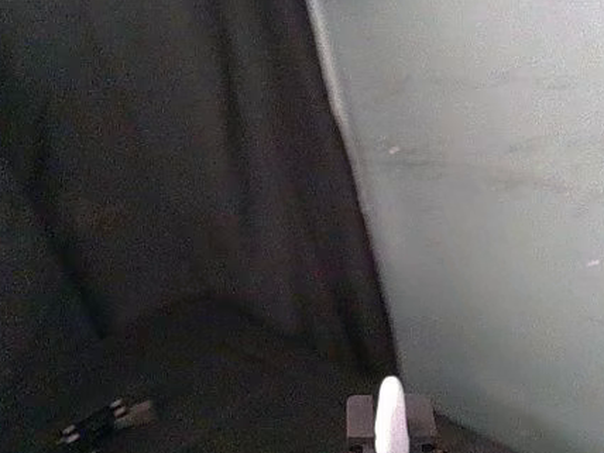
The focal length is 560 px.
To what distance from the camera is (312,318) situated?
1084mm

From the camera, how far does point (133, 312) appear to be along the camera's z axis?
98.0 centimetres

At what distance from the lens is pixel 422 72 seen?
2.593ft

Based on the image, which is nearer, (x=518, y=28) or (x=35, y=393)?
(x=518, y=28)

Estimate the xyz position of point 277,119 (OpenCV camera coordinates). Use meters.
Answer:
(-0.040, -0.181, 0.938)

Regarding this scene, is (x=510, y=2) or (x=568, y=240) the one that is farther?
(x=568, y=240)

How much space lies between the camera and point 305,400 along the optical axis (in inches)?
26.41

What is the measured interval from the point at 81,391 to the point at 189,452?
26.3 cm

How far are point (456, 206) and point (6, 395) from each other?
74.0 cm

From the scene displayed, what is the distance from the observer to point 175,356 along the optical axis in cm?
84.6

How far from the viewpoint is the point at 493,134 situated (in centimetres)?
74.3

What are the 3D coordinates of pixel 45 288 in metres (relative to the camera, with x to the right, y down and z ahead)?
(-0.390, 0.094, 0.888)

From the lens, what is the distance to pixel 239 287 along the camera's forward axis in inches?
40.82

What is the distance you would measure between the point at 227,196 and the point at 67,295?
0.296 meters

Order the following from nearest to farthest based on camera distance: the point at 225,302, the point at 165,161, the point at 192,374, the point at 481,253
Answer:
the point at 192,374 < the point at 481,253 < the point at 165,161 < the point at 225,302

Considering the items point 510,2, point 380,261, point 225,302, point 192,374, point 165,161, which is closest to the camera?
point 510,2

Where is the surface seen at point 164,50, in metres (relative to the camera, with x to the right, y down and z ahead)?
(-0.210, -0.271, 0.861)

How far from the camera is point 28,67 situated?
0.797m

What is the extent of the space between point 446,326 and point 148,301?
52.6 cm

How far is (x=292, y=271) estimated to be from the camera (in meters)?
1.047

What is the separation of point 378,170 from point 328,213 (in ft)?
0.400

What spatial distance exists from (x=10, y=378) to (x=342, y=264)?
559mm

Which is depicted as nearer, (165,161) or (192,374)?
(192,374)
